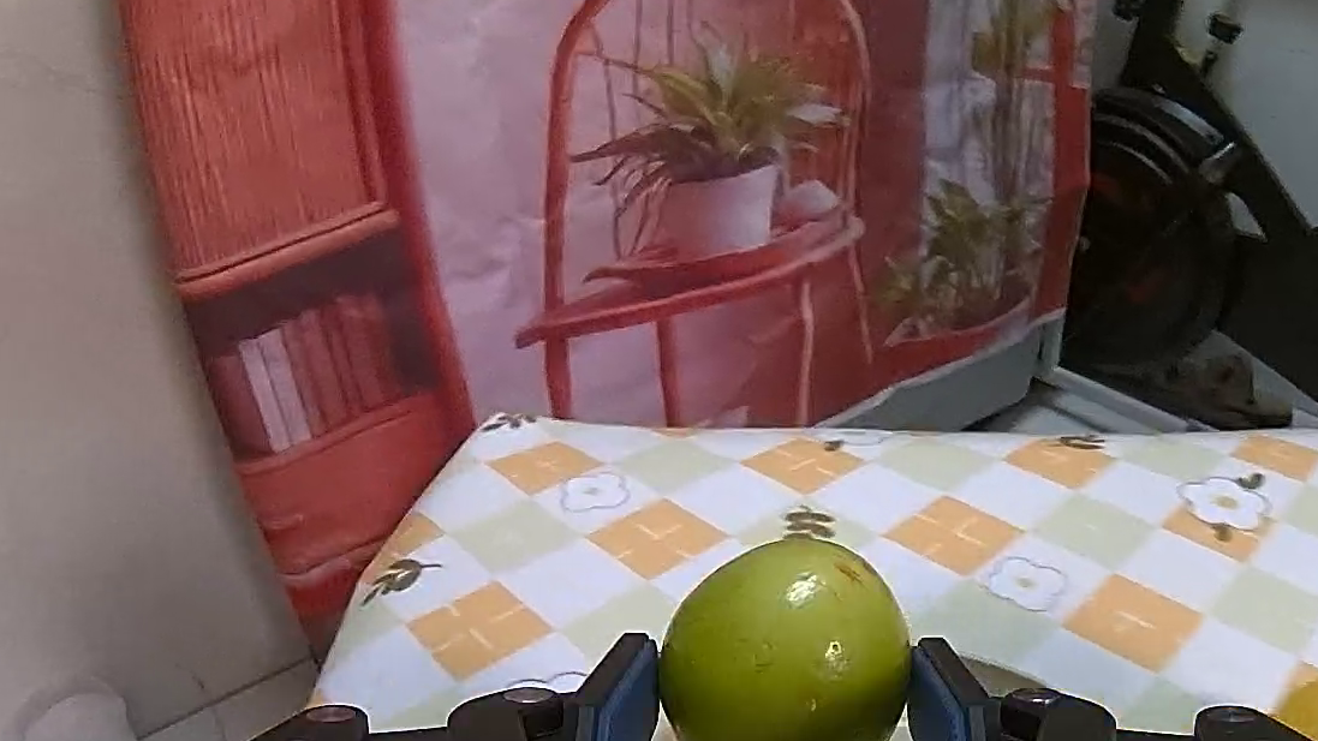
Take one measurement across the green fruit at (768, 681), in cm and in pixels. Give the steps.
Real size ~ 4.3 cm
Edges: (675, 728), (901, 615)
Size in the image = sqrt((901 - 675)**2 + (728 - 615)**2) = 253 px
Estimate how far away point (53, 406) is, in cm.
72.7
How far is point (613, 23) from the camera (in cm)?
73.2
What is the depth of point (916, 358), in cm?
122.4
